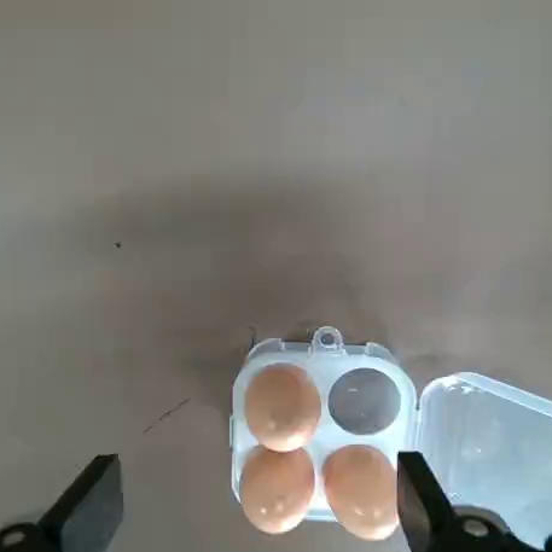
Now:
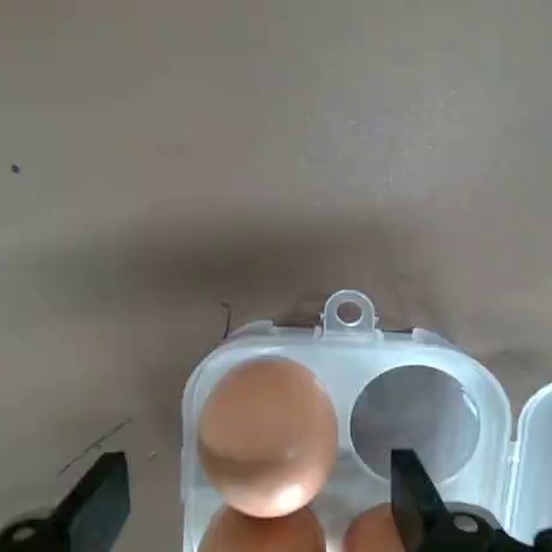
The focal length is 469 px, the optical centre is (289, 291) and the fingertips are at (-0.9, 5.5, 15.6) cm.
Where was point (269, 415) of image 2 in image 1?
[283, 399]
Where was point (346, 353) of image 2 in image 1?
[326, 361]
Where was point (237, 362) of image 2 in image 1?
[262, 368]
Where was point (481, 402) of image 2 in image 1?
[401, 389]
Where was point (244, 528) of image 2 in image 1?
[270, 459]
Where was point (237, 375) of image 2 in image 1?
[263, 376]
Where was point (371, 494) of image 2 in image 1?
[340, 441]
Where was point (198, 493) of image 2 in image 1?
[243, 440]
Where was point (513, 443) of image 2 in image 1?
[417, 411]
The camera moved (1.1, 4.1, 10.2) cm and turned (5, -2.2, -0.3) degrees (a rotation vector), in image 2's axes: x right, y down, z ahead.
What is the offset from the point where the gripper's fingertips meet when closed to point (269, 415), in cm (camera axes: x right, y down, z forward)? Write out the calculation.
Match in image 1: (283, 399)
Lens distortion: small
Corrected for the turn = (283, 399) rotated by (-5, 2.2, 0.3) degrees = (300, 443)
Parallax in x = 300 − 269 = 31 px
Pixels from centre = 300 − 289 = 11 px
Depth = (focal length × move right − pixels from centre × move ahead) / parallax = (469 × 1.1 − 11 × 10.2) / 31 = (515.9 − 112.2) / 31 = 403.7 / 31 = 13.0 cm
Right of the camera = (x − centre x) × depth / focal length = (269 − 289) × 13.0 / 469 = -0.6 cm
Down from the camera = (y − centre y) × depth / focal length = (415 − 291) × 13.0 / 469 = 3.4 cm
From the fingertips = (right, down, depth) − fingertips = (-0.6, 3.4, 13.0) − (-0.9, 5.5, 15.6) = (0.3, -2.1, -2.6) cm
Between the fingers? no
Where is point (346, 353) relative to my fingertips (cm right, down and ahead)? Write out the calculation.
Match in image 1: (326, 361)
Lens distortion: small
Corrected for the turn = (326, 361) rotated by (-5, 2.2, 0.3) degrees = (345, 404)
Parallax in y = 404 − 353 = 51 px
Pixels from centre = 404 − 291 = 113 px
Depth = (focal length × move down − pixels from centre × move ahead) / parallax = (469 × 4.1 − 113 × 10.2) / 51 = (1922.9 − 1152.6) / 51 = 770.3 / 51 = 15.1 cm
Right of the camera = (x − centre x) × depth / focal length = (346 − 289) × 15.1 / 469 = 1.8 cm
Down from the camera = (y − centre y) × depth / focal length = (353 − 291) × 15.1 / 469 = 2.0 cm
From the fingertips = (right, down, depth) − fingertips = (1.8, 2.0, 15.1) − (-0.9, 5.5, 15.6) = (2.7, -3.5, -0.5) cm
Between the fingers? no
